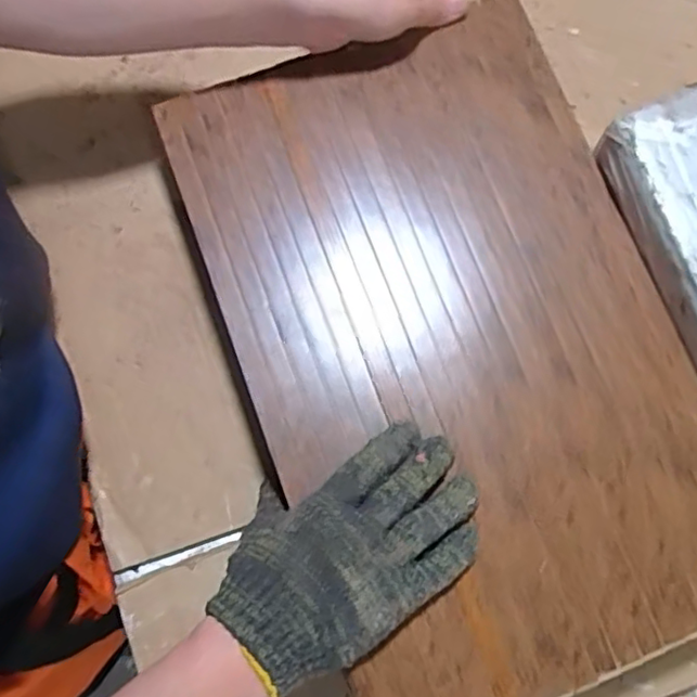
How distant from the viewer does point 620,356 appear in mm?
435

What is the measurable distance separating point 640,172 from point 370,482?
0.264 meters

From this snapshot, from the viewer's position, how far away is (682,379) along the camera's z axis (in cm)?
42.9

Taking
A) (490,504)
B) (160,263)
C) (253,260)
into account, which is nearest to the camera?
(490,504)

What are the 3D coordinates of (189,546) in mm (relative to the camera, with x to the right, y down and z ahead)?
(-113, 142, 465)

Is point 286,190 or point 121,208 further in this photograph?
point 121,208

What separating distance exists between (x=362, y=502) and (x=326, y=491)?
0.023m

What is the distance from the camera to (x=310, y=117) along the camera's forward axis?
0.484 m

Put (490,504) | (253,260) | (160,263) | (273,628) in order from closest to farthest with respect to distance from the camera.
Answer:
(273,628) < (490,504) < (253,260) < (160,263)

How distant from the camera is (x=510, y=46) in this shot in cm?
49.9

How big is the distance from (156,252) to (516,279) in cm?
27.0

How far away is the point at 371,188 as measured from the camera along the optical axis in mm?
472

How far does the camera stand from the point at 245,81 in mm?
487

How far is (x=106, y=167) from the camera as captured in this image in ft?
1.762

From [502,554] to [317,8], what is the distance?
36.4cm

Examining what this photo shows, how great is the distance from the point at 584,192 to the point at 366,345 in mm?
187

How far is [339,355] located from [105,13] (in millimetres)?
253

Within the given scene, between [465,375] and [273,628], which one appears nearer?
[273,628]

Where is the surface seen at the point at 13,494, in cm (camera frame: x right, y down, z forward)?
(-19.0, 8.4, 37.6)

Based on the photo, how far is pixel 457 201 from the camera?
18.52 inches

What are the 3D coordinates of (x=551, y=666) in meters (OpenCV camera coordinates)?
(0.123, 0.193, 0.387)

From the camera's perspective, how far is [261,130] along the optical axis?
1.567 feet

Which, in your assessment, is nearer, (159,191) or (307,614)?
(307,614)
